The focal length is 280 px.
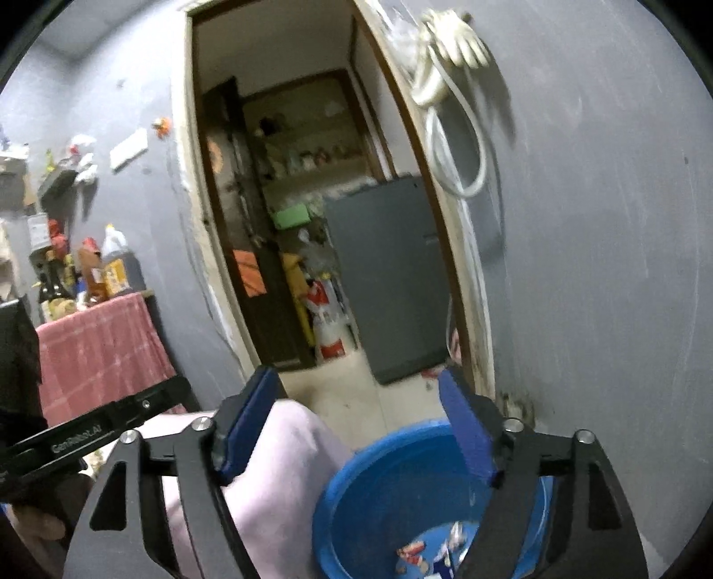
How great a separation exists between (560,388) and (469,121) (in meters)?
0.770

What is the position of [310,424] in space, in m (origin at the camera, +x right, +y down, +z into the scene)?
(-0.056, 0.164, 0.323)

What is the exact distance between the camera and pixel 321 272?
174.9cm

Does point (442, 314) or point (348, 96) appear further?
point (348, 96)

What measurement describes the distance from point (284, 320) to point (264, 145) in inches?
52.58

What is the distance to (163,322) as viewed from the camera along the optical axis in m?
0.707

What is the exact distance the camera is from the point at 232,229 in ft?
4.813

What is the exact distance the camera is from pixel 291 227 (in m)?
1.741

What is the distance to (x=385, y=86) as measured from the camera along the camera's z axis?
119.2 cm

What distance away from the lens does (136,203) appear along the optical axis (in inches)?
24.82

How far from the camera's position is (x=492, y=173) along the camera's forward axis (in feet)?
2.080

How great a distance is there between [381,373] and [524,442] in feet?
3.842

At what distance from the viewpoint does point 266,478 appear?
20.9 cm

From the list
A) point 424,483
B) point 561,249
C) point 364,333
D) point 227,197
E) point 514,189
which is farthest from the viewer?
point 227,197

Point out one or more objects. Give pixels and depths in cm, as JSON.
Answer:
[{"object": "pink cloth", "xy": [285, 463], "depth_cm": 23.8}, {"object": "grey cabinet", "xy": [392, 276], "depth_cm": 110.7}]

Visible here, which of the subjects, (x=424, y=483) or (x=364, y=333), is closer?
(x=424, y=483)

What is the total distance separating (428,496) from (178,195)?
952 mm

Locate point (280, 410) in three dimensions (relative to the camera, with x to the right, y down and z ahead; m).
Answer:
(-0.097, 0.151, 0.332)
